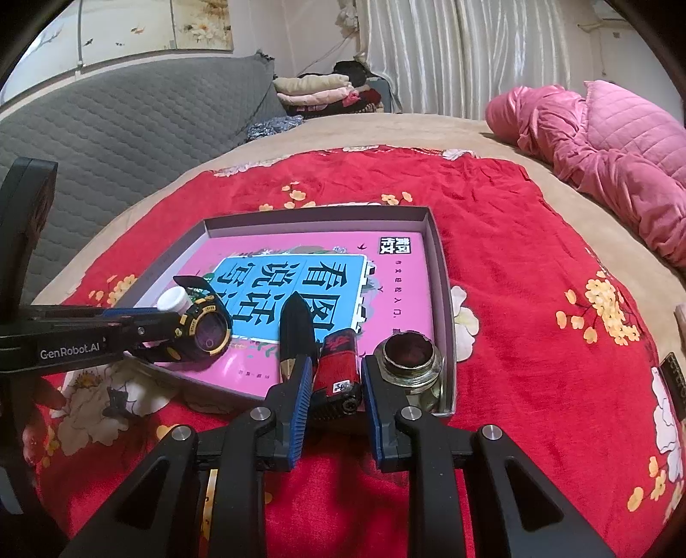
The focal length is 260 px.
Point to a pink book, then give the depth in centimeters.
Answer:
(398,300), 20.6 centimeters

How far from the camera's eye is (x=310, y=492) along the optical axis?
0.113 m

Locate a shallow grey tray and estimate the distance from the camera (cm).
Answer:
(437, 240), 21.7 cm

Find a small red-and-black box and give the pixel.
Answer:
(338, 350)

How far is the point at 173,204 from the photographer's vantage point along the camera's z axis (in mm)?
493

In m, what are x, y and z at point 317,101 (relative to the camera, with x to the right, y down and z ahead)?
(-0.143, -1.305, 1.441)

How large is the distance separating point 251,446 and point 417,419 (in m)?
0.049

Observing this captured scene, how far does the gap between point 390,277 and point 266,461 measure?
0.619ft

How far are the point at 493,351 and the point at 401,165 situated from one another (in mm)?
402

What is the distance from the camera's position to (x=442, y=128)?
0.857m

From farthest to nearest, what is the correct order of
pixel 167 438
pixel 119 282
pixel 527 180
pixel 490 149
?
pixel 490 149 > pixel 527 180 > pixel 119 282 > pixel 167 438

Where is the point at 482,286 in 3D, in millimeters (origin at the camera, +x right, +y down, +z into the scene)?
(128, -7, 211)

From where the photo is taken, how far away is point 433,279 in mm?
210

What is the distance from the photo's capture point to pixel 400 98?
2.023 metres

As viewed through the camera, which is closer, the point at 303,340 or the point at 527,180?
the point at 303,340

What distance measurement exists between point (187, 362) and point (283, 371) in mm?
96

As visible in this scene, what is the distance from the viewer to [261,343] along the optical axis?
0.621 ft

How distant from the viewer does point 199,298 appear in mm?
177

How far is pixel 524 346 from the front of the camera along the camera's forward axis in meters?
0.158

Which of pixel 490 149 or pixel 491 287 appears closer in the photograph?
pixel 491 287
